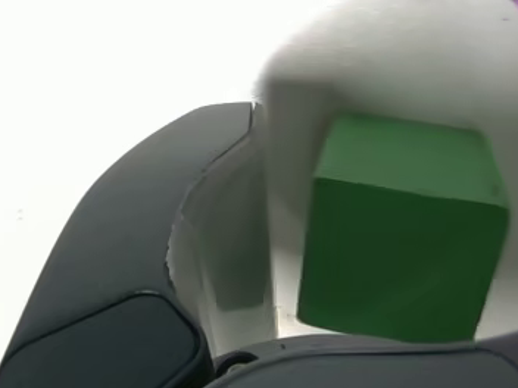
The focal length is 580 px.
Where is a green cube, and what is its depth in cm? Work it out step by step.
Location: (408, 209)
Opposite edges: (309, 217), (502, 244)
Size in the image = √((502 − 309)² + (244 − 217)²) = 195 px
Actual size ≈ 3.9 cm
Distance = focal length × actual size ÷ size in the image = 580 × 3.9 ÷ 195 = 11.6 cm
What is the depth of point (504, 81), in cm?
14.0
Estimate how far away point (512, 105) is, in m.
0.142
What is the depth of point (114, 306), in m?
0.074
